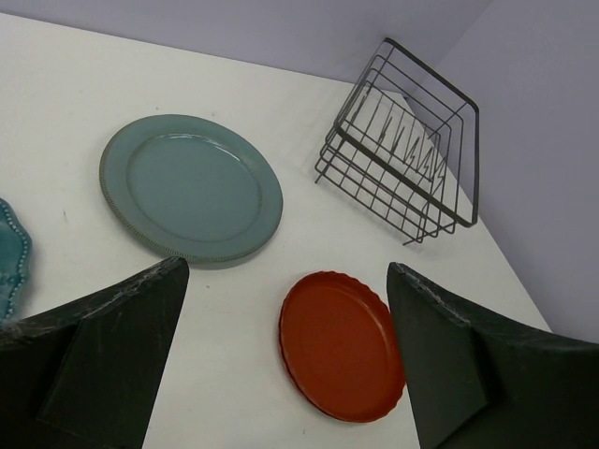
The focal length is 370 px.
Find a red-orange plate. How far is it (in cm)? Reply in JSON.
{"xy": [341, 344], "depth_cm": 43.3}
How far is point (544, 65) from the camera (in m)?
0.676
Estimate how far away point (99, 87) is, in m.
0.475
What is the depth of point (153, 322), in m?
0.118
